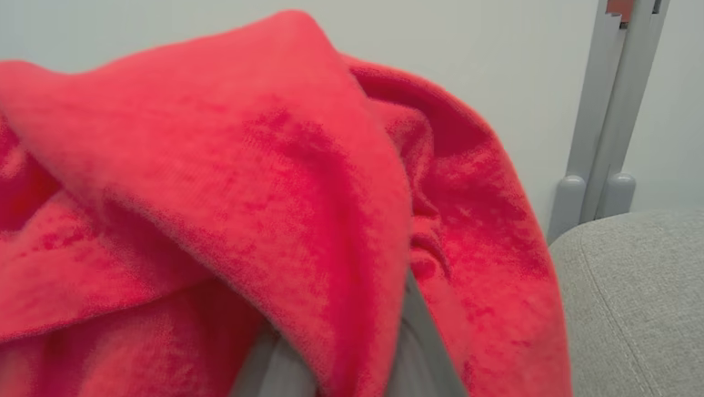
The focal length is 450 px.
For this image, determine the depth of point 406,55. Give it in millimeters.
Approximately 606 millimeters
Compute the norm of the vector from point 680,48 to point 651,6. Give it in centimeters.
Approximately 6.9 centimeters
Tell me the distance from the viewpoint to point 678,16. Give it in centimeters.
Approximately 55.0 centimeters
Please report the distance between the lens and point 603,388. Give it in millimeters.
Approximately 311 millimeters
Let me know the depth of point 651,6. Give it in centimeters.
Approximately 55.0 centimeters
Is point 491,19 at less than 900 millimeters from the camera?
Yes
